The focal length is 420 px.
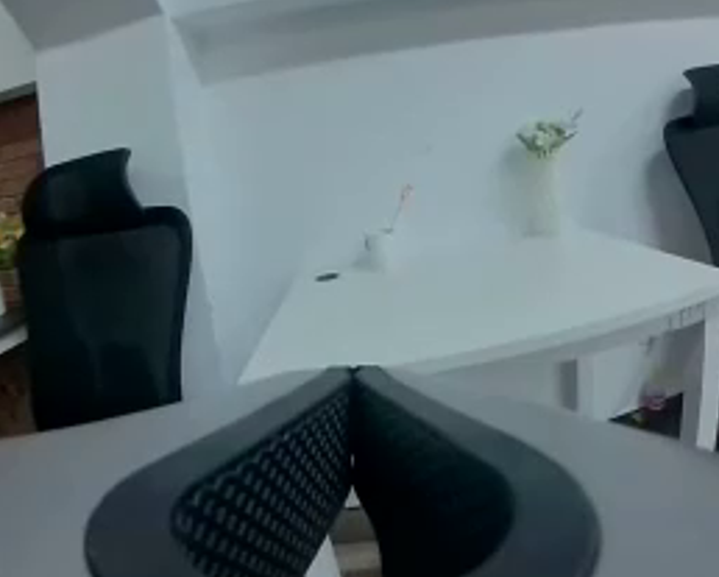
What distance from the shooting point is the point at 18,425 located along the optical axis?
1.34m

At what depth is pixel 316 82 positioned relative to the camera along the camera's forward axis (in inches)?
40.68

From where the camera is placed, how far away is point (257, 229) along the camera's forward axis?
114.7 cm

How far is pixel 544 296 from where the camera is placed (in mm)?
744

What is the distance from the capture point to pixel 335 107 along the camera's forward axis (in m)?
1.05

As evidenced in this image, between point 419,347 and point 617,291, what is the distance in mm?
360

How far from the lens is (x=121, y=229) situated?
2.752ft

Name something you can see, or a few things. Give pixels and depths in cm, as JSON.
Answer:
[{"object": "small white cup", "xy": [374, 246], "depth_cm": 105.2}, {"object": "white table", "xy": [542, 291], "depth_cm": 76.5}]

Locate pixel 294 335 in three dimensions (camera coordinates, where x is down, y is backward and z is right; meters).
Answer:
(0.088, -0.778, -0.118)

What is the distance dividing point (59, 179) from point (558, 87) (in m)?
1.32

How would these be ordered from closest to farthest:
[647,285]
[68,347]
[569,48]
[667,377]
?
1. [647,285]
2. [68,347]
3. [569,48]
4. [667,377]

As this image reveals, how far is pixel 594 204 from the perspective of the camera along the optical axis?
1136mm

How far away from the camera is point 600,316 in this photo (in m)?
0.62

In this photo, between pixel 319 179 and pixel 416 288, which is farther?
pixel 319 179

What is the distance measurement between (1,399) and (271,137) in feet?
4.60

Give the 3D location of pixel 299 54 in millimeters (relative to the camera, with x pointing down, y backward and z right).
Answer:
(-627, -1010, -166)

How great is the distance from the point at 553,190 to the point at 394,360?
2.236 ft

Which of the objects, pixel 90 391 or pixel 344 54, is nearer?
pixel 90 391
